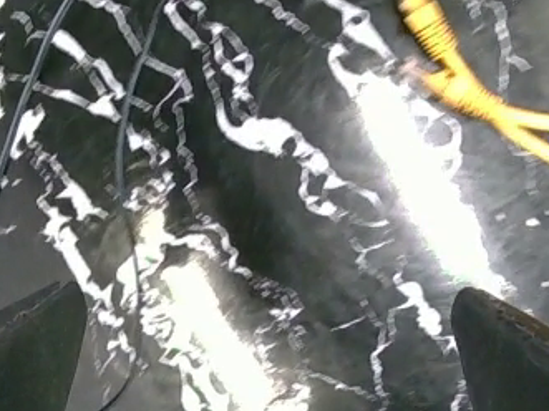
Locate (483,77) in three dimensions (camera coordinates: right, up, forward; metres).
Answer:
(0.093, 0.057, 0.288)

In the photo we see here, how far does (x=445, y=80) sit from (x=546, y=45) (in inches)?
1.94

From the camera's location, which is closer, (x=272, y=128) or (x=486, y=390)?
(x=486, y=390)

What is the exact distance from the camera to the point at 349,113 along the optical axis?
28.7 cm

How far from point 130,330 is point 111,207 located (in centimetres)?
5.7

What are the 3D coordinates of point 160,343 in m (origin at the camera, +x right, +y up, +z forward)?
(-0.052, -0.063, 0.295)

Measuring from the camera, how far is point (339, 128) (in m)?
0.288

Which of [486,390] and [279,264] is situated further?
[279,264]

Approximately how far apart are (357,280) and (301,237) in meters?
0.033

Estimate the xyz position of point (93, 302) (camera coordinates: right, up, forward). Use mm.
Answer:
(-82, -44, 292)

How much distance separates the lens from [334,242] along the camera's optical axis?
0.293m

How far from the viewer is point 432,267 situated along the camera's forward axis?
0.296 metres

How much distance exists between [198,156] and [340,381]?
0.403ft

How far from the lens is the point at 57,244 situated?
0.289 m

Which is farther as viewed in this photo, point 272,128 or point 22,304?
point 272,128

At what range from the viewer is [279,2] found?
282 millimetres

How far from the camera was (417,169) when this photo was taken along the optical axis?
291 millimetres

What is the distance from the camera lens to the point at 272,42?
28.3cm

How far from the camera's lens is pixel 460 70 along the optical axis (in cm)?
27.9

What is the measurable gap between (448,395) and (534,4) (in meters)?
0.182

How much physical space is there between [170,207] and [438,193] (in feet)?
0.397
